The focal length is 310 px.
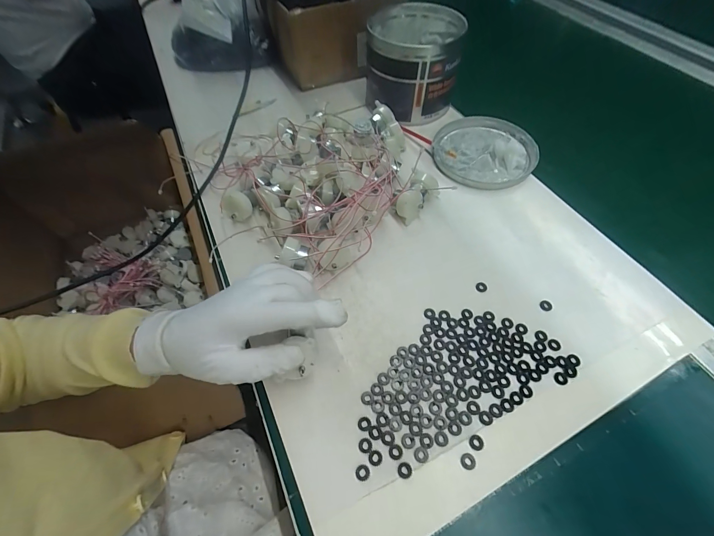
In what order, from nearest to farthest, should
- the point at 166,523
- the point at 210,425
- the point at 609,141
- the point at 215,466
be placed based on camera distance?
the point at 166,523
the point at 215,466
the point at 210,425
the point at 609,141

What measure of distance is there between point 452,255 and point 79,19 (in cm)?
108.0

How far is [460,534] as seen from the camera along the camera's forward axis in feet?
0.69

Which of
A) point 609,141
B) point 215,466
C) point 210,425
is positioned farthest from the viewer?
point 609,141

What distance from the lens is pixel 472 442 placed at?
0.24m

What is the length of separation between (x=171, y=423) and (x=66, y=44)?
1000 mm

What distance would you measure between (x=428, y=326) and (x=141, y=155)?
1.944 feet

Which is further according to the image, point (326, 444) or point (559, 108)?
point (559, 108)

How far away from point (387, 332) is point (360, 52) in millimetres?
448

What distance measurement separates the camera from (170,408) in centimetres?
37.5

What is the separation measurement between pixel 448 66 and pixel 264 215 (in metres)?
0.30

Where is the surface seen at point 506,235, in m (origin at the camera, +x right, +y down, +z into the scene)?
(0.165, -0.036, 0.345)

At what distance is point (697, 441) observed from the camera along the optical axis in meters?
0.24

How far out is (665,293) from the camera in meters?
0.31

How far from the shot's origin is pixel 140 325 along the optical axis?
27.0 centimetres

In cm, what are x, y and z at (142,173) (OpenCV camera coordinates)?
(-40.8, -18.0, 59.6)

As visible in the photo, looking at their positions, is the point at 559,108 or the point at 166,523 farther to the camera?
the point at 559,108

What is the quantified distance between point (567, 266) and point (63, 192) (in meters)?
0.80

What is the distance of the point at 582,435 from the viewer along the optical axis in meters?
0.24

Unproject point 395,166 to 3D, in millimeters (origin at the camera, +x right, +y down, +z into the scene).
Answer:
(45, -119, 369)

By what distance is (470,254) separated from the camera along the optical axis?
1.106 feet

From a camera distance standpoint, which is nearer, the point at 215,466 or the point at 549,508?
the point at 549,508

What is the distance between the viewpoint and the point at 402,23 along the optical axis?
0.46 metres
